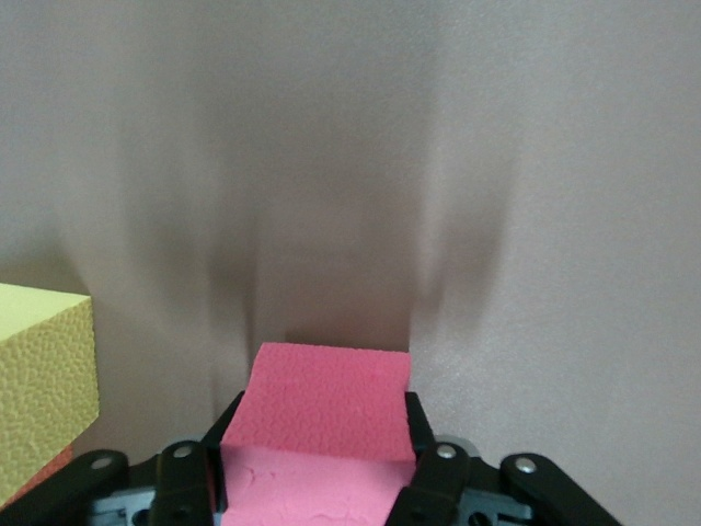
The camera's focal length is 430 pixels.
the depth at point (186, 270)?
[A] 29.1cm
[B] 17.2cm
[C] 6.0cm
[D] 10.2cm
B
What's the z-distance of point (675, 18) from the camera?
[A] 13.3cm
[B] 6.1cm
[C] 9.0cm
A
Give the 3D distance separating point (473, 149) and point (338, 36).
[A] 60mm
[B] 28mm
A
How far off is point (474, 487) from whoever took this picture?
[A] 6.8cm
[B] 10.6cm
B
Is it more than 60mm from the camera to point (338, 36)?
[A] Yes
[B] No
A
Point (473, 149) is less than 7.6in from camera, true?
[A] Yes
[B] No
A
